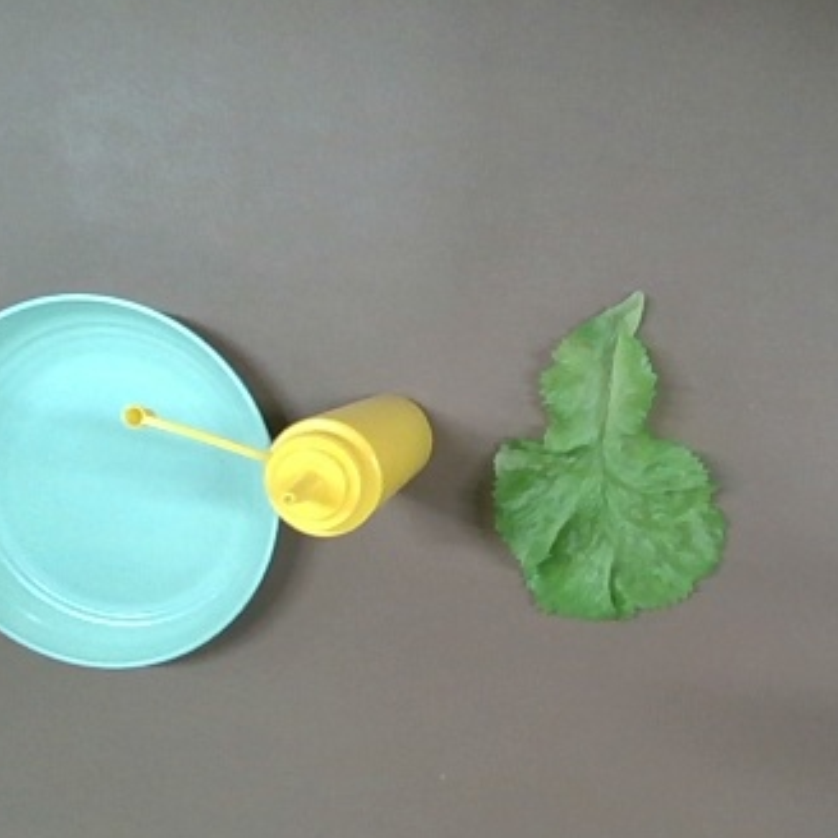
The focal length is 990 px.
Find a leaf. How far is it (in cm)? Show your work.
Location: (611, 484)
Edge pixels: (549, 358), (644, 611)
Apparent size = √((644 − 549)² + (611 − 358)²) = 270 px
True size ≈ 14.5 cm
Depth = focal length × true size / apparent size = 990 × 14.5 / 270 = 53.2 cm
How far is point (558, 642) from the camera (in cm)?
54.7
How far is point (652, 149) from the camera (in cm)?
49.3
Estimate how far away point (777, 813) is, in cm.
56.0
